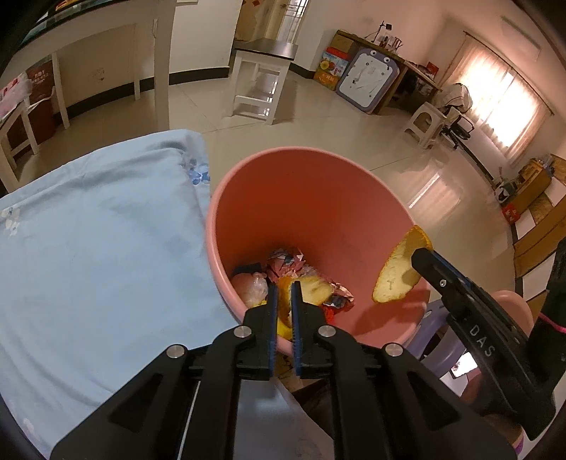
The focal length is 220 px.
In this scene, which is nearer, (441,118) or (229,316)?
(229,316)

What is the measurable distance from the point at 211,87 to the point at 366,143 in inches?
51.17

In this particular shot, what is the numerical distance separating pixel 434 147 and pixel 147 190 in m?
3.058

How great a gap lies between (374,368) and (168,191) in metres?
0.207

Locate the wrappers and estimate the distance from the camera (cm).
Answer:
(297,265), 33.8 cm

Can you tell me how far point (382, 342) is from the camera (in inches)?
6.39

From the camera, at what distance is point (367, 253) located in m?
0.285

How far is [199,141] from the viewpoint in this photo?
24.2 cm

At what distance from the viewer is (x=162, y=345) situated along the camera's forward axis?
11.6cm

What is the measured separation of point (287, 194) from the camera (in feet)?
0.844

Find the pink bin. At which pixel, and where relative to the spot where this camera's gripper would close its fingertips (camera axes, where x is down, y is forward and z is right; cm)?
(318, 197), offset (-8.0, 14.4, 4.4)

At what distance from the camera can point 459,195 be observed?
1681mm

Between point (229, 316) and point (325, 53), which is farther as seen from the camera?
point (325, 53)

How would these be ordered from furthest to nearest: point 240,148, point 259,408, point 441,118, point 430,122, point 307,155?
1. point 430,122
2. point 441,118
3. point 240,148
4. point 307,155
5. point 259,408

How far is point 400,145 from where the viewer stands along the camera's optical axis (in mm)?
1694

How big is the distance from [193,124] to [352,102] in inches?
66.18

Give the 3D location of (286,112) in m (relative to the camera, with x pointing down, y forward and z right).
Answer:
(-0.859, 1.378, 0.015)

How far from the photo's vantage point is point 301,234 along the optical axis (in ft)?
1.088

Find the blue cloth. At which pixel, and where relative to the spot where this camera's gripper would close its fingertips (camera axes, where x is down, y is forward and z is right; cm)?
(105,230), offset (-3.7, 1.8, -16.2)

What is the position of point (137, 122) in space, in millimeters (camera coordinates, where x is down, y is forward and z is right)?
(-660, 958, -876)
